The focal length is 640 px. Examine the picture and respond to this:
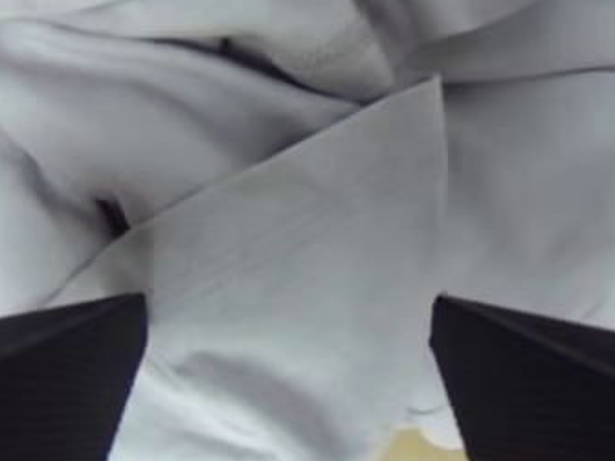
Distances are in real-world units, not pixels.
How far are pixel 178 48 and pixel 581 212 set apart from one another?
113mm

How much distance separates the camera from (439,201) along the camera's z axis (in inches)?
5.65

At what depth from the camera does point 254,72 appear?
0.427 feet

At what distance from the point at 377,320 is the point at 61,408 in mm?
76

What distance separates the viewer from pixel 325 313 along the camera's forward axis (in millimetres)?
131

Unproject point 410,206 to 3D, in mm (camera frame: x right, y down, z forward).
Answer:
(23, -5, 140)

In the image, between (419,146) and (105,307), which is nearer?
(105,307)

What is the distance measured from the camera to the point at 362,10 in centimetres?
14.2

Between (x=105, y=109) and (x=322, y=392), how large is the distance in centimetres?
7.4

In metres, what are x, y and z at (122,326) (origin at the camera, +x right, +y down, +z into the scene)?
(-0.029, 0.015, 0.096)

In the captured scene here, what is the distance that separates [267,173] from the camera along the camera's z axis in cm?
12.8

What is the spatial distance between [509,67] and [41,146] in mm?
120

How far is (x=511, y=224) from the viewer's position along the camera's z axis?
16.1cm

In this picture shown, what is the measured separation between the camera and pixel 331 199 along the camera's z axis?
13.2 cm

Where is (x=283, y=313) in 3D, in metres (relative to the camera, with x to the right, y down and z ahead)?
(-0.005, 0.017, 0.129)

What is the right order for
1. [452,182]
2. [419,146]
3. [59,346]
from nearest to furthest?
[59,346] < [419,146] < [452,182]

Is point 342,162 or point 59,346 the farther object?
point 342,162

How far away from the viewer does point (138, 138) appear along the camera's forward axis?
12.5cm

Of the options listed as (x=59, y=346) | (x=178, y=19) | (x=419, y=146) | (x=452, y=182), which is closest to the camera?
(x=59, y=346)

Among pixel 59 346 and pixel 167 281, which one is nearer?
pixel 59 346

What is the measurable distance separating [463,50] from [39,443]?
135 mm

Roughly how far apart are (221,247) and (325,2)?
57mm

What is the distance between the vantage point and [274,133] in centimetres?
13.2
